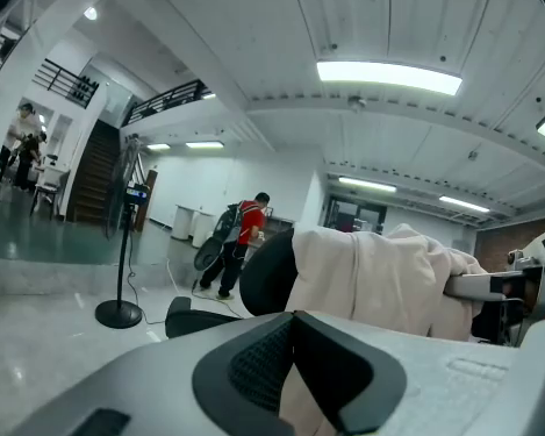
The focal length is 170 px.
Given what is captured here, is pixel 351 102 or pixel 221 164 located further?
pixel 221 164

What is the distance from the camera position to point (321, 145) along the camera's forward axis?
126.47 inches

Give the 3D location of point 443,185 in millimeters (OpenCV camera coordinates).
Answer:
(3637, -737, 2719)

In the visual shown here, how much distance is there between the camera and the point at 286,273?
0.765 ft

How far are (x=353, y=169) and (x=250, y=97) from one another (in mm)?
2604

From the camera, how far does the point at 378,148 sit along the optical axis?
8.545 ft

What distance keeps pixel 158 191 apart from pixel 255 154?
333.0 cm

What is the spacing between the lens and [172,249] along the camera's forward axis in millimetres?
3292

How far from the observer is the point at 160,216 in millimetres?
4774

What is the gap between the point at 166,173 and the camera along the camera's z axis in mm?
4883

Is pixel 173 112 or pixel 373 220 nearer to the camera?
pixel 173 112

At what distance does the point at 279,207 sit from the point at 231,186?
1259 mm

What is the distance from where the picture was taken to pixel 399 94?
56.40 inches

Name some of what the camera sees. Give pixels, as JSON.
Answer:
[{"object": "clothing", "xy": [377, 284]}]

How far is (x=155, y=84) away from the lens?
4.543 metres

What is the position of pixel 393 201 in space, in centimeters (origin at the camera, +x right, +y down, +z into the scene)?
(325.5, -46.1, 407.7)

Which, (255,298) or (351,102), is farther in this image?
(351,102)

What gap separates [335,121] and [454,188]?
311.4 centimetres
